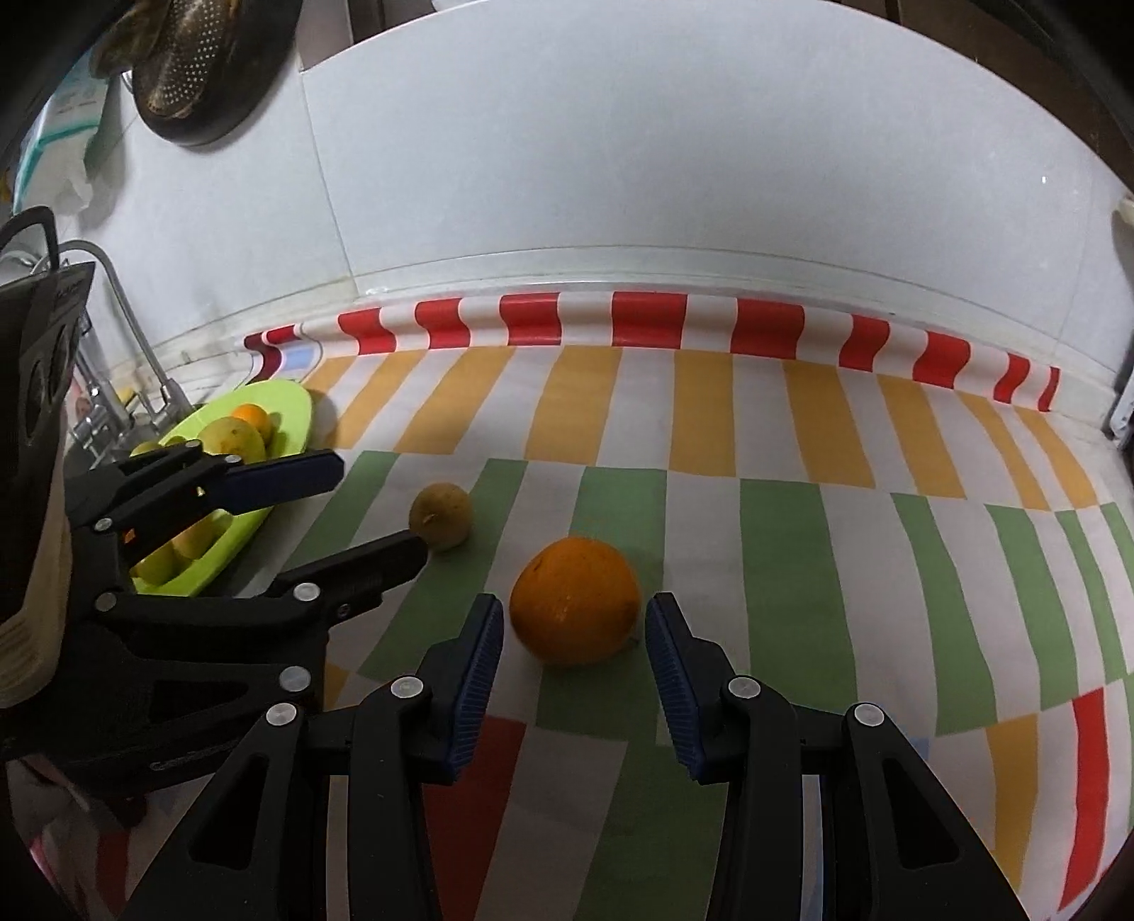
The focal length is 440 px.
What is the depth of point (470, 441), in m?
0.219
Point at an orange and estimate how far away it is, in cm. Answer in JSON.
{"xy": [576, 601], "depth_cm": 11.7}
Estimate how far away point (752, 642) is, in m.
0.132
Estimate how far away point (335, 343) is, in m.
0.310
